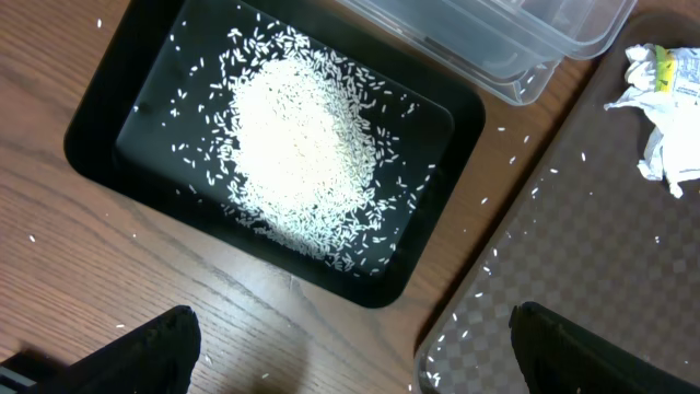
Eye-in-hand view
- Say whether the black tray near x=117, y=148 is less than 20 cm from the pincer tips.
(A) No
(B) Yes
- (A) No
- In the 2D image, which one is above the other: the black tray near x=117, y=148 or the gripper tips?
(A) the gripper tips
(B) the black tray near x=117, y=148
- (B) the black tray near x=117, y=148
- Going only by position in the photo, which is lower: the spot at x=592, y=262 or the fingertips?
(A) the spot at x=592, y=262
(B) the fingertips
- (B) the fingertips
